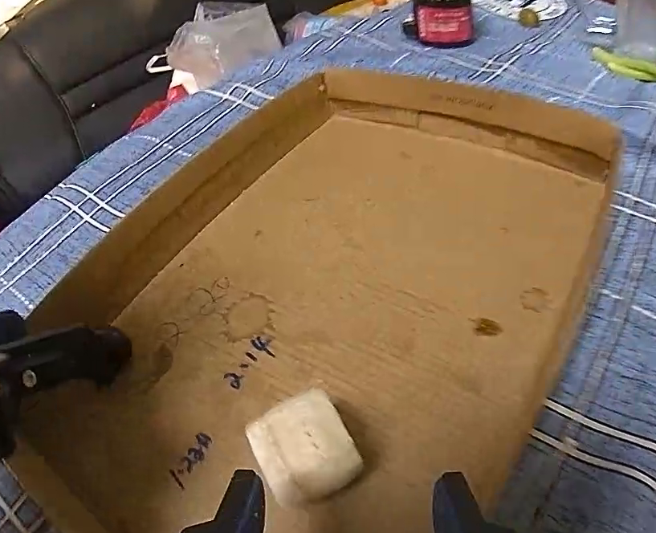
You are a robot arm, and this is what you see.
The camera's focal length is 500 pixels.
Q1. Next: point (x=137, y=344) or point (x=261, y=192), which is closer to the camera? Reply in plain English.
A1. Checking point (x=137, y=344) against point (x=261, y=192), the one with less depth is point (x=137, y=344).

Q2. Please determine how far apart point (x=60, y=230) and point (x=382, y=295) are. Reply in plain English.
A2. The estimated distance from point (x=382, y=295) to point (x=60, y=230) is 0.229 m.

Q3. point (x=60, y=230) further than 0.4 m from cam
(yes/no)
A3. no

